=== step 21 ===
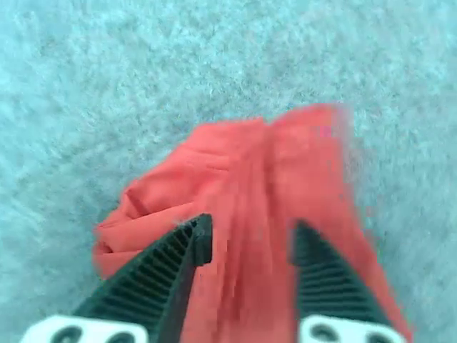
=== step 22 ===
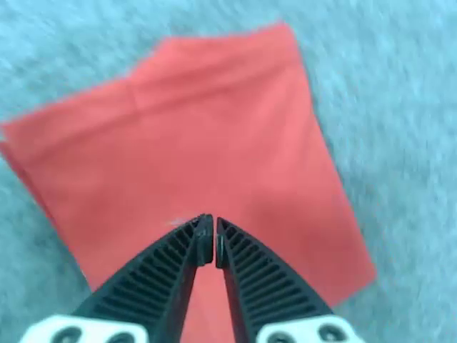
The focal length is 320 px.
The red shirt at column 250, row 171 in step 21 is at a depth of 169 millimeters.
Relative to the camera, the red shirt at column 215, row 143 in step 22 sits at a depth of 185 millimeters.
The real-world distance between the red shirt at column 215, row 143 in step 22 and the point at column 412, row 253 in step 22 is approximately 145 millimeters.
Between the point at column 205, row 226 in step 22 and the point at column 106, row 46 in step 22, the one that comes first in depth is the point at column 205, row 226 in step 22.
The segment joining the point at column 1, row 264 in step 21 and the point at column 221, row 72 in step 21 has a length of 171 millimeters.
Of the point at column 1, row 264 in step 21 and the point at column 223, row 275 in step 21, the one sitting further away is the point at column 1, row 264 in step 21.
